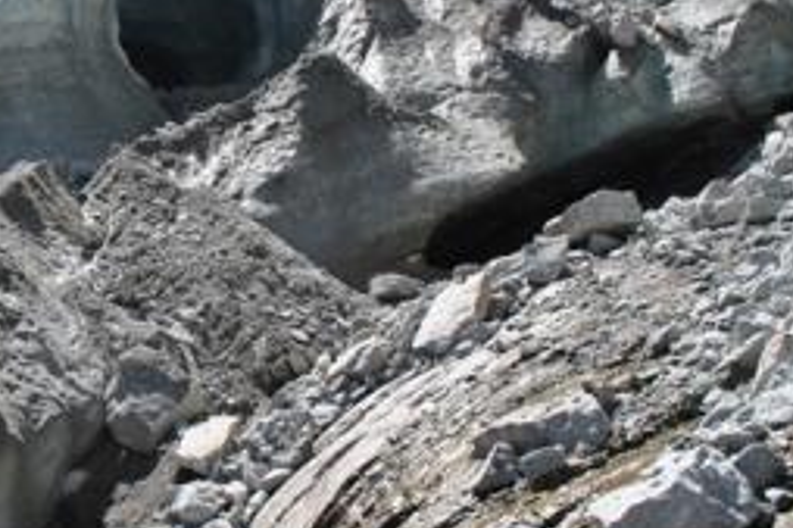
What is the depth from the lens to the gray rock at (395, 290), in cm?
1163.7
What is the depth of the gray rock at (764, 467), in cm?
519.5
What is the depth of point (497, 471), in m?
6.629
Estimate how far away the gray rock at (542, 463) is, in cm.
644.9
